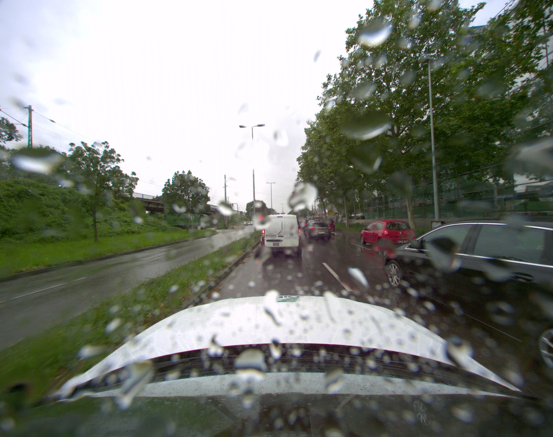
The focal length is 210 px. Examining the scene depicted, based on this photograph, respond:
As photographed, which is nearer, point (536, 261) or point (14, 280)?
point (536, 261)

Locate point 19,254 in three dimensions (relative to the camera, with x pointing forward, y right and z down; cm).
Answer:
(1030, -1301, 182)

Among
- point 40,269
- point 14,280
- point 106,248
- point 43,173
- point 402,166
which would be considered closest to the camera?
point 14,280

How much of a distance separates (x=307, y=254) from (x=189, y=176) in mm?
25733

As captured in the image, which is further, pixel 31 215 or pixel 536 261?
pixel 31 215

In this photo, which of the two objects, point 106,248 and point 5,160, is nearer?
point 106,248

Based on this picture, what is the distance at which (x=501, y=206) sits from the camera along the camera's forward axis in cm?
1749

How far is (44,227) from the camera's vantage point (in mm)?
15732

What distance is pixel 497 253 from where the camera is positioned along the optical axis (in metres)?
2.42

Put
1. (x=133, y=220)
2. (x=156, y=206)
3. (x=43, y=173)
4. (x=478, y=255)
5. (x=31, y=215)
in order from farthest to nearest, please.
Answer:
(x=43, y=173) → (x=156, y=206) → (x=133, y=220) → (x=31, y=215) → (x=478, y=255)

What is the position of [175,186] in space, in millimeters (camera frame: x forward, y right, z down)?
(27884, -14116, -4137)

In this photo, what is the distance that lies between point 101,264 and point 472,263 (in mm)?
14967

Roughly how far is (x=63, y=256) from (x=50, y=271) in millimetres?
2104

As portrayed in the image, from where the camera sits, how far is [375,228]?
11.1 metres

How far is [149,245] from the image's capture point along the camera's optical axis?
15.4 meters

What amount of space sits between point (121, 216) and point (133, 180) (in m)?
12.8

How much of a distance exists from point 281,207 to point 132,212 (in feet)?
97.7

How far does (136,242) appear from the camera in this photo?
52.4 ft

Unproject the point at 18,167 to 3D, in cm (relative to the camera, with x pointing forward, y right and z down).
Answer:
(5007, -6347, -1180)

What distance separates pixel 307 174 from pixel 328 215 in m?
13.4

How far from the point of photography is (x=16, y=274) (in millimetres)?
7587

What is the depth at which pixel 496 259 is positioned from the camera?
2.41 meters

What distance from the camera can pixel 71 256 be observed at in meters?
10.2
